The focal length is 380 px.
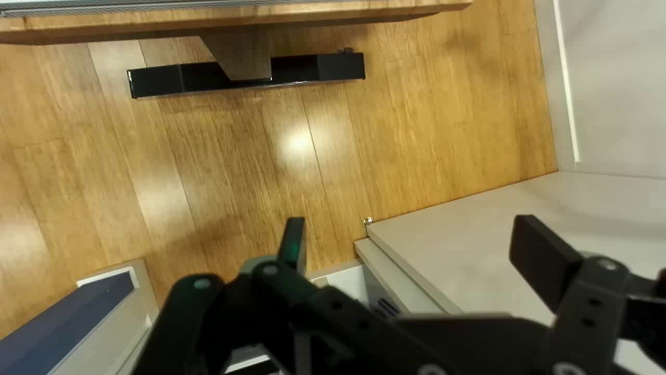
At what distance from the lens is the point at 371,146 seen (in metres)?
1.213

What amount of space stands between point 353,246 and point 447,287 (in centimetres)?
58.4

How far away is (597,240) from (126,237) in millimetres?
1196

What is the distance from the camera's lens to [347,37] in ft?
3.805

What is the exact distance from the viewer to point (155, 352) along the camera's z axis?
84 mm

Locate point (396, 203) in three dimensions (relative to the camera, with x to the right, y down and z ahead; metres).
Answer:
(0.200, 0.044, 1.248)

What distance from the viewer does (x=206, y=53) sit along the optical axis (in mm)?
1113

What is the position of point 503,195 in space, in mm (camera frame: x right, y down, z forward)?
(516, 17, 1174)

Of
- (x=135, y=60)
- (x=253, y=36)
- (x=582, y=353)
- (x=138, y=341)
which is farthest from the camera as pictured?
(x=135, y=60)

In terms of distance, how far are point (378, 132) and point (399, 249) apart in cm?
42.8

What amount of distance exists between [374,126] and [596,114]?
635mm

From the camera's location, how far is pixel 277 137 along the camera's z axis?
1.171m

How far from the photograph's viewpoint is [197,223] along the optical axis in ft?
3.833

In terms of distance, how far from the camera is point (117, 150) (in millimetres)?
1114

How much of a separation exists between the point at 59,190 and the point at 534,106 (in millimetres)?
1494

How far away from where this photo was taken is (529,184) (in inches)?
48.02

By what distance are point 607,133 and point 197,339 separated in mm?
1279

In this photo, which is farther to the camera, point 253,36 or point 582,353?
point 253,36

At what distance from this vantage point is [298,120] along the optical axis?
117.2cm

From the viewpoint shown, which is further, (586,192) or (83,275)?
(83,275)

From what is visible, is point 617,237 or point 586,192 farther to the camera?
point 586,192

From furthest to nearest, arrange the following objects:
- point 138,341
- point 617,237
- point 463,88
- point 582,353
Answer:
point 463,88
point 138,341
point 617,237
point 582,353

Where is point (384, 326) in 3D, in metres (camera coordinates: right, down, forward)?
(0.011, 0.030, 0.085)
